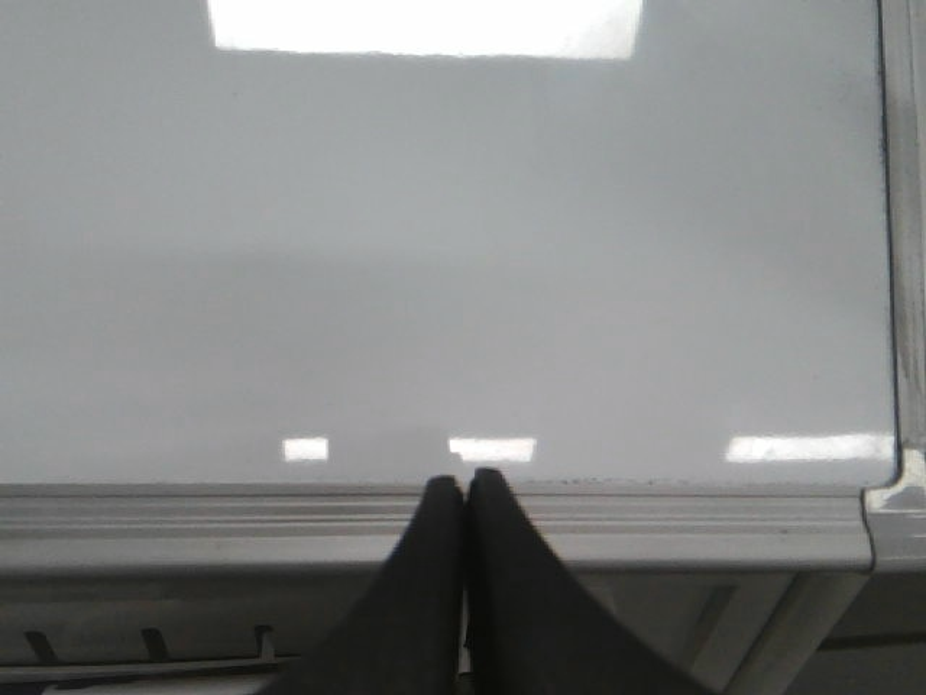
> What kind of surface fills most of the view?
A glossy, pale grey-white panel with a metallic-looking frame fills most of the view.
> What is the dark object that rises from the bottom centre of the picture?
It is the pair of dark fingers of the gripper.
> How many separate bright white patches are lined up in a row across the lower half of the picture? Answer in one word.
Three
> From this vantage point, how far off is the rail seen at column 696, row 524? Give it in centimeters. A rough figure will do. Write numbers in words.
Nineteen centimetres.
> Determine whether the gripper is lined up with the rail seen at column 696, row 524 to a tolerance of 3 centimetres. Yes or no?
No.
